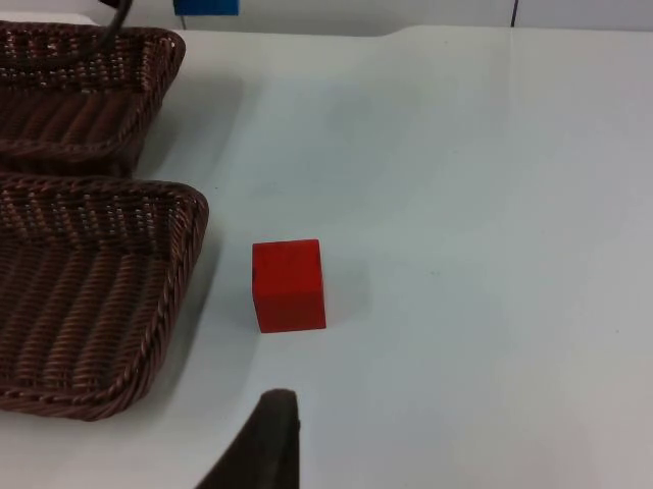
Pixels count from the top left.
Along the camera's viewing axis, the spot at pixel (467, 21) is 732 millimetres out.
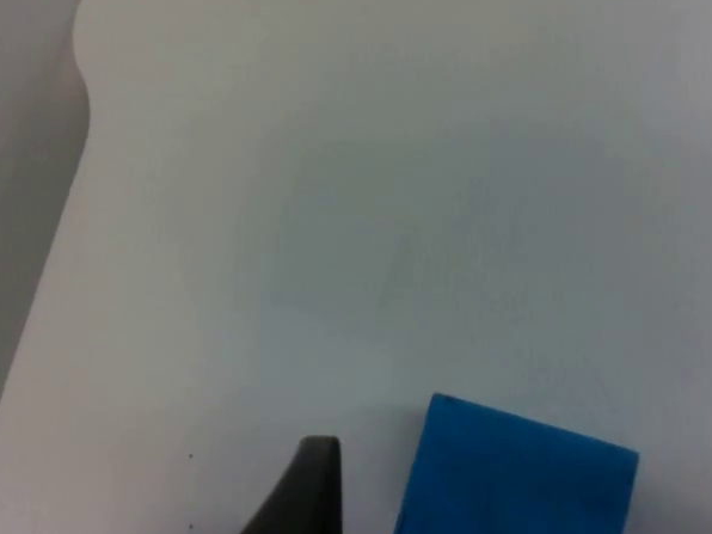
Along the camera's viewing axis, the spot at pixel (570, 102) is 248 millimetres out.
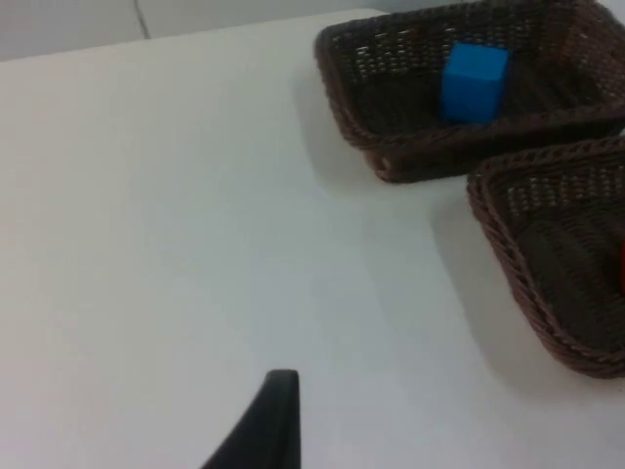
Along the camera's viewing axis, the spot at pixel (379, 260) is 496 millimetres out.
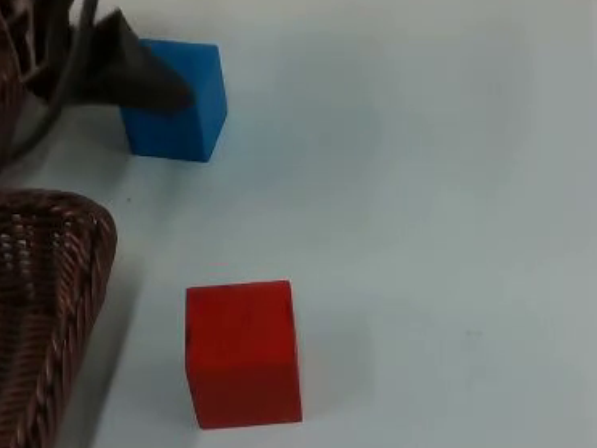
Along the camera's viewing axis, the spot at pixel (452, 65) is 653 millimetres out.
